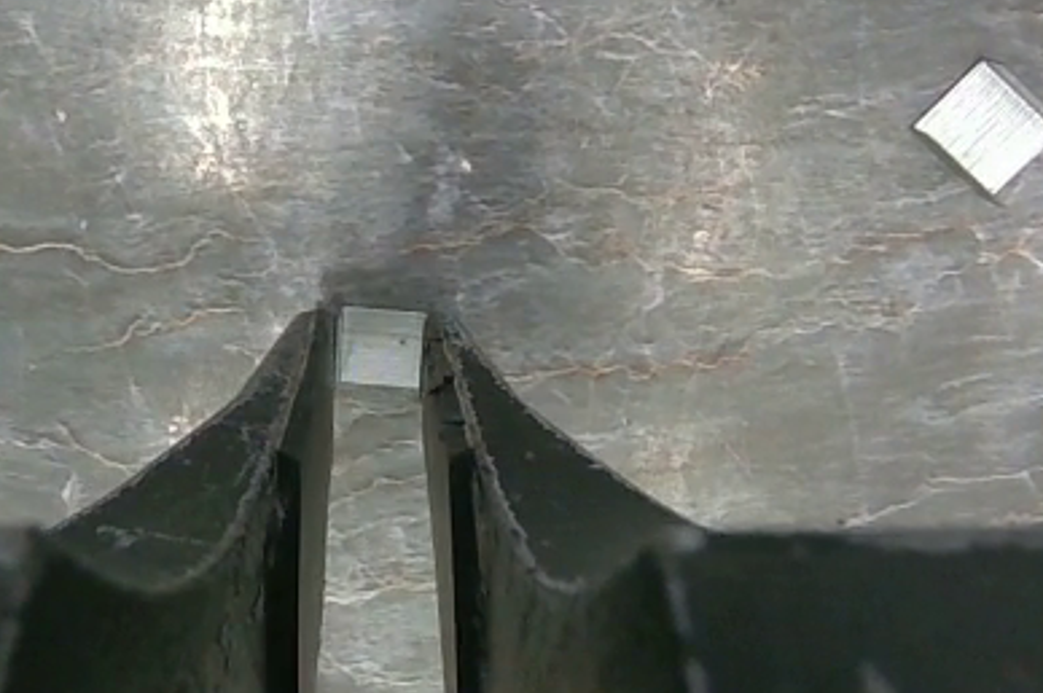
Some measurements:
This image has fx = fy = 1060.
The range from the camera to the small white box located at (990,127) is 13.8 cm.
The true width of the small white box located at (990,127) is 1.4 cm.
